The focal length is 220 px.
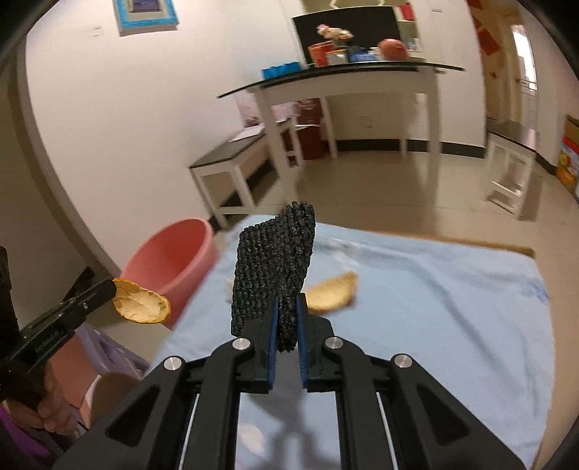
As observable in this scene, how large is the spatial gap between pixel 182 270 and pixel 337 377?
0.496 meters

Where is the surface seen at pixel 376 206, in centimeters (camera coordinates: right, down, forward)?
(49.6, -21.5, 117.1)

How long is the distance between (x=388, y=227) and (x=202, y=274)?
37.47 inches

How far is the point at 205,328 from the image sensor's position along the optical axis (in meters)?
0.266

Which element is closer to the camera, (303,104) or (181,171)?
(181,171)

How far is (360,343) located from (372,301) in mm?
54

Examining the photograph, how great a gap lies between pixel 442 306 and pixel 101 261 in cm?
129.3

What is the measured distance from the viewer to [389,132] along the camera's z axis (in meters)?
1.570

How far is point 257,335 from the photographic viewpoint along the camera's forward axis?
8.4 cm

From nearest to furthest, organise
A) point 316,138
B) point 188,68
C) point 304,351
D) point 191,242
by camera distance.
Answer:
point 304,351
point 191,242
point 188,68
point 316,138

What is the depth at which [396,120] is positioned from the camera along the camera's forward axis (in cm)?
147.4

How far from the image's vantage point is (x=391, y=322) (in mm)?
215

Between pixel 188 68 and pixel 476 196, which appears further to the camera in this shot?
pixel 476 196

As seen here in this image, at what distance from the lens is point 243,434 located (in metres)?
0.158

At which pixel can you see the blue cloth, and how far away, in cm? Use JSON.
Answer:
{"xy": [434, 307], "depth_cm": 20.7}

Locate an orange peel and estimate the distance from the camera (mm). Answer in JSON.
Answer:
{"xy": [142, 302], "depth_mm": 165}

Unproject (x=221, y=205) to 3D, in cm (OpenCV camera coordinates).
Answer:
(-43.4, -25.8, 139.0)

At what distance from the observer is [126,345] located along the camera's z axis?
0.834 meters

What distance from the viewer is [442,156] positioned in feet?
4.702
